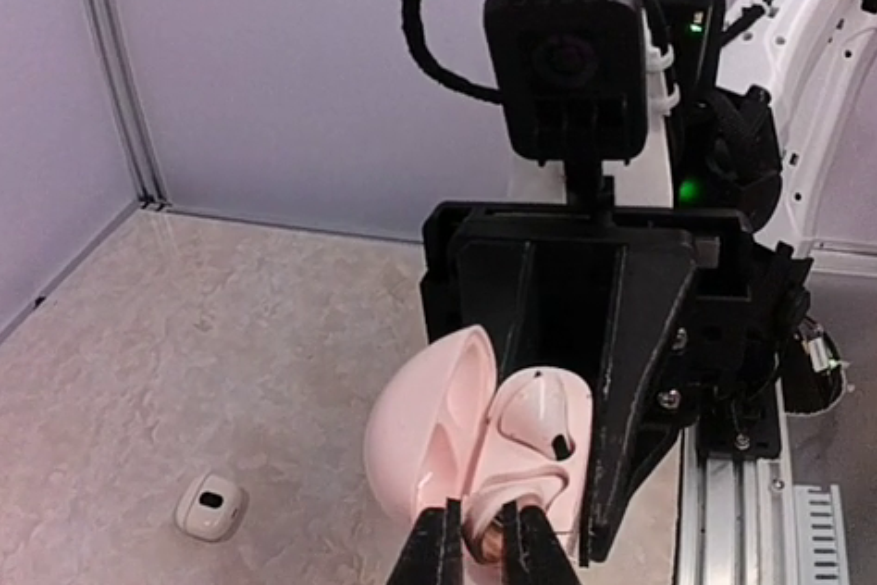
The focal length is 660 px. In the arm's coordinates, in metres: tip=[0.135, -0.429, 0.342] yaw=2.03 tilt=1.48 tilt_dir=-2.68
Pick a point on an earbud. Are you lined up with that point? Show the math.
Earbud: pixel (533, 419)
Spot straight below the gripper: (481, 547)
Error right in the image ≈ 0.011 m
Error up in the image ≈ 0.027 m
Image right, in the arm's axes = (cos(yaw), sin(yaw)) = (cos(2.03), sin(2.03)) = (-0.443, 0.896)
Image up, in the arm's axes = (-sin(yaw), cos(yaw)) = (-0.896, -0.443)
Move = error right * image right + error up * image up = 0.011 * (-0.443, 0.896) + 0.027 * (-0.896, -0.443) = (-0.029, -0.002) m
Goal = tip + move = (0.135, -0.429) + (-0.029, -0.002) = (0.106, -0.431) m
Distance to move = sqrt((-0.029)^2 + (-0.002)^2) = 0.029 m
Lined up (within 0.02 m)? 0.029 >= 0.02, so no
